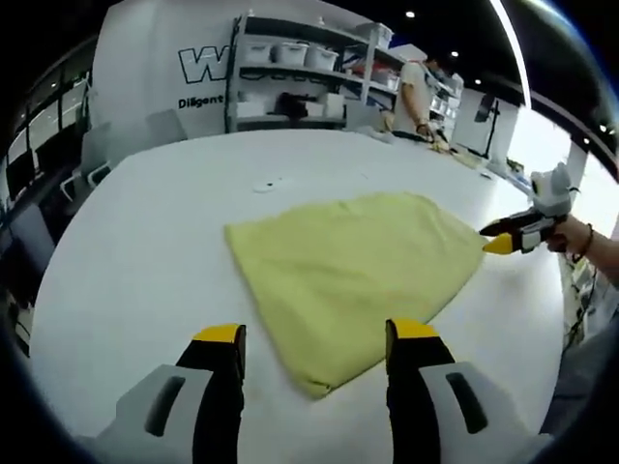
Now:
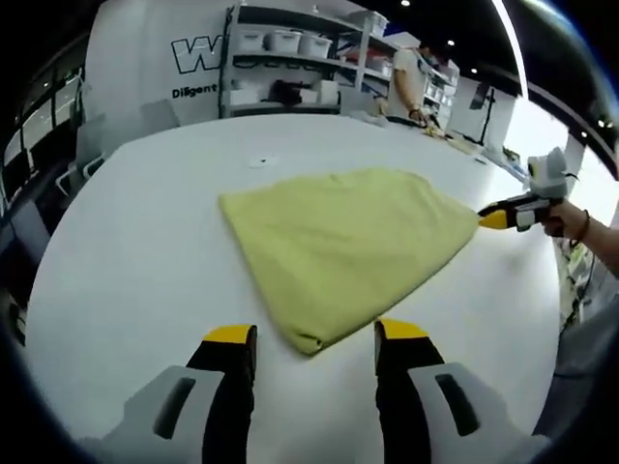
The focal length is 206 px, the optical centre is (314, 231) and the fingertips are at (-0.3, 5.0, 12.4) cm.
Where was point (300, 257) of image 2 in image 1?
[308, 296]
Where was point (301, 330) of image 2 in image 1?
[312, 376]
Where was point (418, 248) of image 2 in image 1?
[426, 281]
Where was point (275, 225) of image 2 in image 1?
[283, 260]
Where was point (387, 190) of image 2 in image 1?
[395, 217]
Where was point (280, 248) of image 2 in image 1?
[289, 287]
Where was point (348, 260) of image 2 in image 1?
[356, 297]
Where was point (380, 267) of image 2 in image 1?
[389, 304]
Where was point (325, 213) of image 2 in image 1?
[333, 245]
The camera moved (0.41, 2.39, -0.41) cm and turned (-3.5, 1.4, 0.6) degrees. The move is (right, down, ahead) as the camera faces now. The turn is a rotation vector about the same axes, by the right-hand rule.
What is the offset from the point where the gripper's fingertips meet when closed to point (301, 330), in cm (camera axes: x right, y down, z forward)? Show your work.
Same point in image 1: (312, 376)
Lens distortion: too large to triangulate
Depth by eye ≈ 12.8 cm
Right of the camera ≈ -0.9 cm
Down from the camera ≈ 6.7 cm
Offset = (right, down, depth) - fingertips = (-0.9, 6.7, 12.8) - (-0.3, 5.0, 12.4) = (-0.6, 1.7, 0.4) cm
Would closing now pinch that exact spot? maybe
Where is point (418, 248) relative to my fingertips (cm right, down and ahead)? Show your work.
Same point in image 1: (426, 281)
Lens distortion: too large to triangulate
Depth by eye ≈ 21.0 cm
Right of the camera ≈ 11.7 cm
Down from the camera ≈ 2.0 cm
Offset = (right, down, depth) - fingertips = (11.7, 2.0, 21.0) - (-0.3, 5.0, 12.4) = (12.0, -3.0, 8.6) cm
Would closing now pinch that exact spot? no
